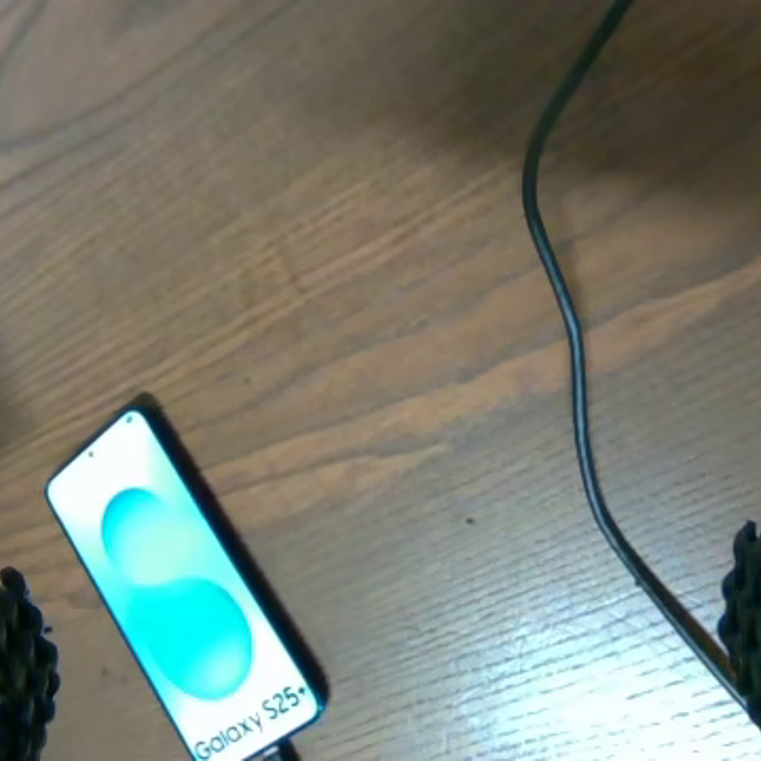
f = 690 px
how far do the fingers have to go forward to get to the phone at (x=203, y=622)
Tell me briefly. Along the tool axis, the phone at (x=203, y=622) sits beyond the tool tip by 157 mm.
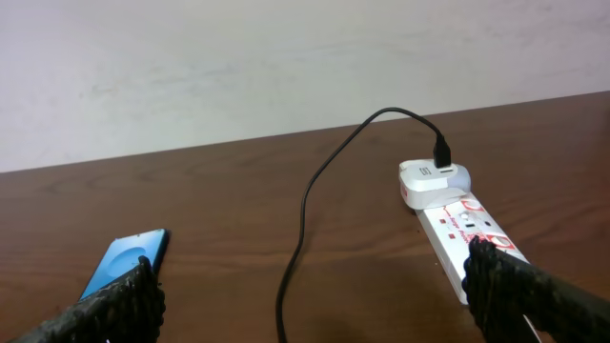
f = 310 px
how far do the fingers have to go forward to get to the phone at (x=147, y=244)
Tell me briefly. Along the tool axis, the phone at (x=147, y=244) sits beyond the tool tip by 234 mm.
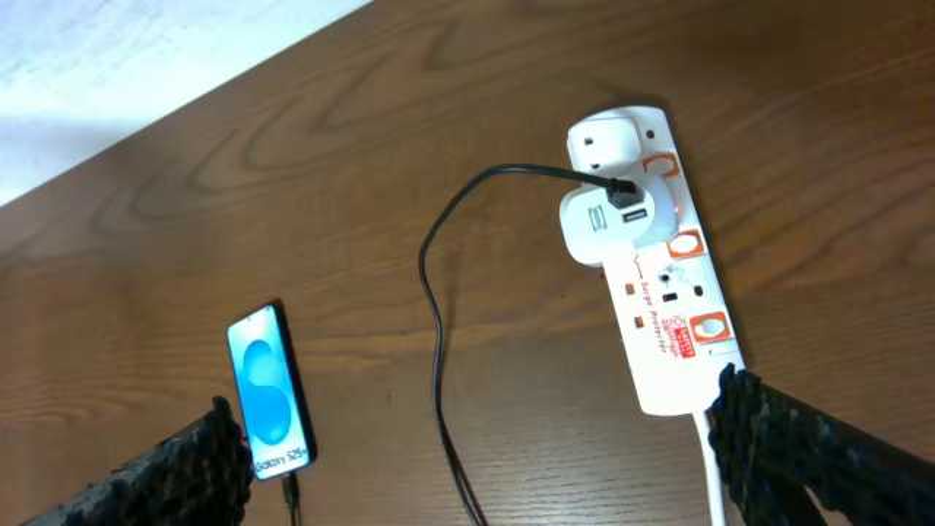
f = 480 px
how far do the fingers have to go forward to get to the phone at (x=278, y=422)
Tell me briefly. Along the tool axis, the phone at (x=278, y=422) sits beyond the tool tip by 270 mm.
